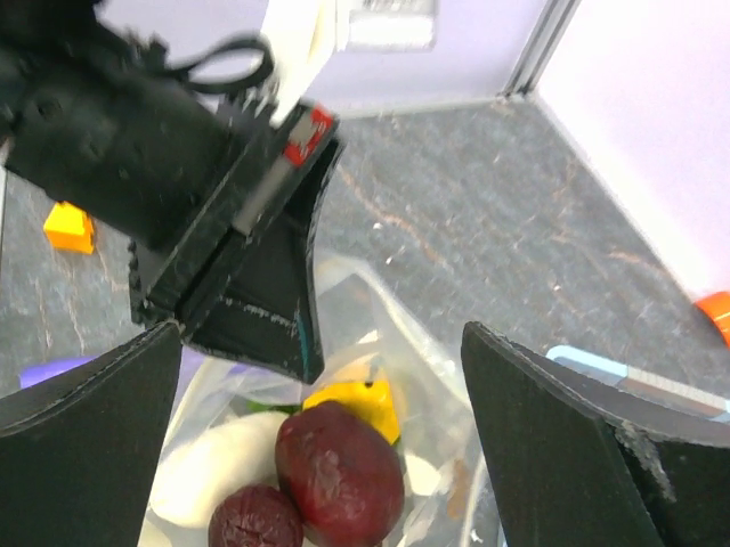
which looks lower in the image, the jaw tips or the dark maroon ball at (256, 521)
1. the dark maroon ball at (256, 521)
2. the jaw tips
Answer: 1.
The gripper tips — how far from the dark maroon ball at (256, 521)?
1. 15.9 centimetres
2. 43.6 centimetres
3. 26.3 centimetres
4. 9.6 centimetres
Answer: 1.
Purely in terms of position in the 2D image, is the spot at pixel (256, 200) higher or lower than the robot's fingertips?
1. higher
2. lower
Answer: 1.
